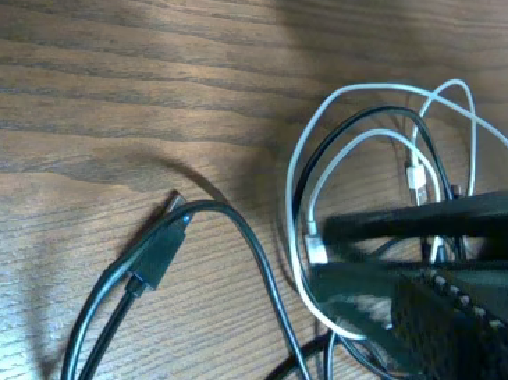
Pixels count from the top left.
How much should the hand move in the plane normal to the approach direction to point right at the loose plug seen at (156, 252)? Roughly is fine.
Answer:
13 mm to the left and 55 mm down
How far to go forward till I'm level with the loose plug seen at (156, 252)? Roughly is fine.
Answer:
77 mm
